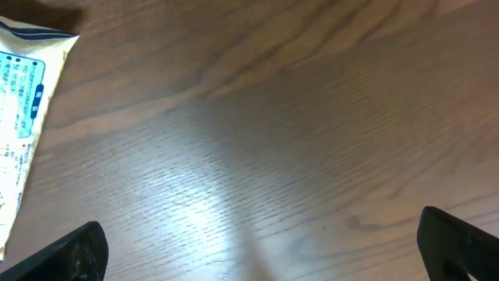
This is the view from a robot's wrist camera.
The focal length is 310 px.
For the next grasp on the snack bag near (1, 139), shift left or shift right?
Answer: left
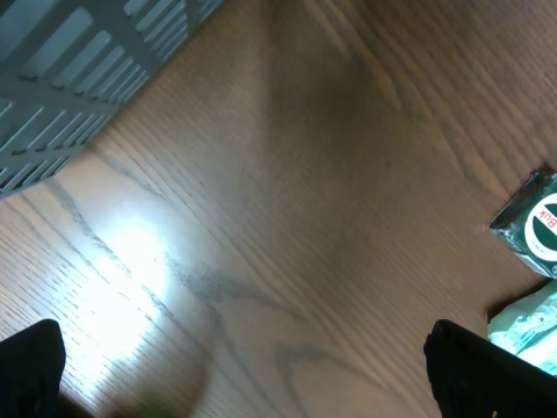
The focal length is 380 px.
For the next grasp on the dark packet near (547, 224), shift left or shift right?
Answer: right
